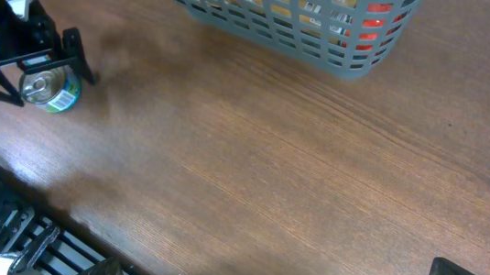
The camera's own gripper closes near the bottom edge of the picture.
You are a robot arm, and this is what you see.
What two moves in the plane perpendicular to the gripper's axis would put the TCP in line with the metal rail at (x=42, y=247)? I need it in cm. Move 31.0 cm left and 19.0 cm down.
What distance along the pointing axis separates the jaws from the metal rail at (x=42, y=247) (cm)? 23.2 cm or so.
